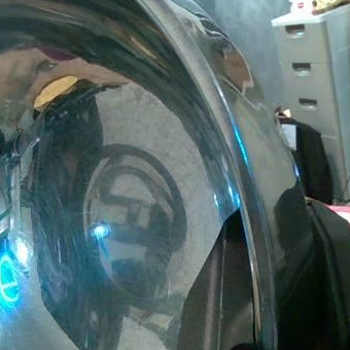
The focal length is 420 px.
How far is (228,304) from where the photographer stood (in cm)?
6.5

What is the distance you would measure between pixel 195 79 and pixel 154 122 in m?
0.06

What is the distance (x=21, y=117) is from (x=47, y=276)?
57 millimetres

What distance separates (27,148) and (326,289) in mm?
119

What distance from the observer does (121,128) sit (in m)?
0.13

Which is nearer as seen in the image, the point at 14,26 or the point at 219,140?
the point at 219,140

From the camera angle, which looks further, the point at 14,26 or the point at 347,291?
the point at 14,26

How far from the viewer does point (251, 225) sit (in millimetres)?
67

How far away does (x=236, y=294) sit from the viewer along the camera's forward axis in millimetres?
67

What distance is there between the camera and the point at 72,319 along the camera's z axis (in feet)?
0.50

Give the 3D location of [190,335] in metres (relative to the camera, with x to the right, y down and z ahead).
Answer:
(0.002, 0.024, 0.064)

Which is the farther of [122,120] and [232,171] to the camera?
[122,120]

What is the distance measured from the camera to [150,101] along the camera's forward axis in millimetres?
120

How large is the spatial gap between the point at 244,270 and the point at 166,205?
57mm

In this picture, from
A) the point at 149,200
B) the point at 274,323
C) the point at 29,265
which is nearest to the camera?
the point at 274,323

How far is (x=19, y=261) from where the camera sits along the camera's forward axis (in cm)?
16.3

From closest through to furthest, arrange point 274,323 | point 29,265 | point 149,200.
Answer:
point 274,323 → point 149,200 → point 29,265

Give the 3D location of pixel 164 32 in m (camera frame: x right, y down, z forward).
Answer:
(-0.002, -0.023, 0.067)

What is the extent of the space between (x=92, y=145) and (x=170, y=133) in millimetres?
35

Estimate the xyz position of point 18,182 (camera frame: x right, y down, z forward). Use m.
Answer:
(-0.056, 0.003, 0.159)

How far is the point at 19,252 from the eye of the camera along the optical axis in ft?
0.53

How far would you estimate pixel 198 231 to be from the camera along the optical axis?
0.389 feet

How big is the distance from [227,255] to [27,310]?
0.12 m
